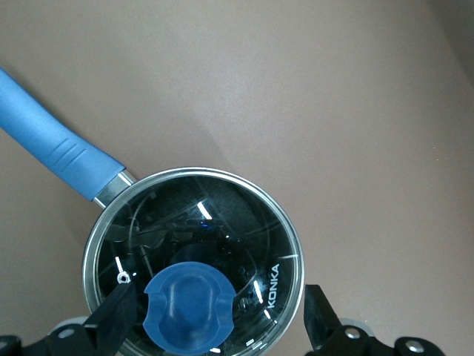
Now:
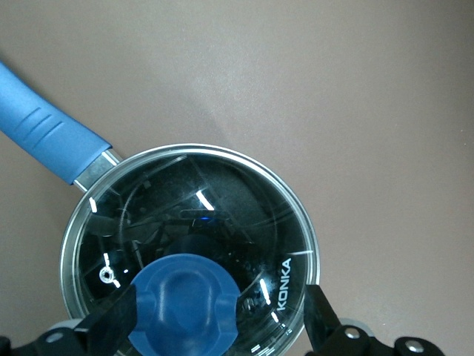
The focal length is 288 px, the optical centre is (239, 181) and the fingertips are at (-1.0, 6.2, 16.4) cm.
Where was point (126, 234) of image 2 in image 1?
[136, 240]
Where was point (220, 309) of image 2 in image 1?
[219, 307]
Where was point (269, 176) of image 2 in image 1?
[261, 195]
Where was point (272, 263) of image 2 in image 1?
[263, 268]
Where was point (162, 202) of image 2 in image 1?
[168, 212]
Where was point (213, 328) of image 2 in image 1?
[214, 322]
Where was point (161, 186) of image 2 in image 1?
[167, 198]
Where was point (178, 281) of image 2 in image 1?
[185, 284]
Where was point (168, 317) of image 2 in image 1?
[176, 313]
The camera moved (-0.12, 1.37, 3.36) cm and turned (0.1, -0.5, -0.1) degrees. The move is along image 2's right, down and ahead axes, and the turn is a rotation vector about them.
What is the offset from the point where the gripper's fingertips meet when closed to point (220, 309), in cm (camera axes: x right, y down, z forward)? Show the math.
Match in image 1: (219, 307)
Lens distortion: small
With the camera's turn undone = (219, 307) rotated by (-0.1, 0.5, 0.1) degrees = (221, 307)
Parallax in y = 307 - 309 = -2 px, too small to triangulate
Estimated depth ≈ 14.9 cm
Right of the camera = (x - centre x) * depth / focal length = (220 - 239) * 14.9 / 288 = -1.0 cm
Down from the camera = (y - centre y) * depth / focal length = (309 - 181) * 14.9 / 288 = 6.6 cm
From the fingertips = (right, down, depth) - fingertips = (-1.0, 6.6, 14.9) - (-1.0, 6.2, 16.4) = (0.0, 0.4, -1.5) cm
Would closing now pinch that exact spot? yes
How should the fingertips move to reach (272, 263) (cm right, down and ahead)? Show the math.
Match in image 1: (263, 268)
Lens distortion: small
With the camera's turn undone = (263, 268) rotated by (-0.1, 0.5, 0.1) degrees = (265, 269)
Parallax in x = 265 - 272 = -7 px, too small to triangulate
Estimated depth ≈ 20.9 cm
Right of the camera = (x - centre x) * depth / focal length = (272 - 239) * 20.9 / 288 = 2.4 cm
Down from the camera = (y - centre y) * depth / focal length = (263 - 181) * 20.9 / 288 = 6.0 cm
From the fingertips = (right, down, depth) - fingertips = (2.4, 6.0, 20.9) - (-1.0, 6.2, 16.4) = (3.4, -0.2, 4.5) cm
Would closing now pinch that exact spot? no
